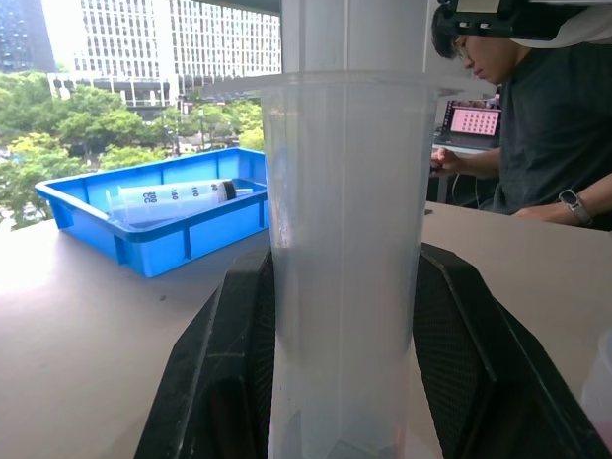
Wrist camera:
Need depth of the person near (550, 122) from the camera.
87.6 centimetres
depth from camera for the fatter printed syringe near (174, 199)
52.9 centimetres
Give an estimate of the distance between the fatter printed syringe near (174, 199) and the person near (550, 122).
83.8 centimetres
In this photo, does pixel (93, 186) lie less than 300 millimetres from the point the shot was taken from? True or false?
false
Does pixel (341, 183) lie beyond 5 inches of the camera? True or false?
false
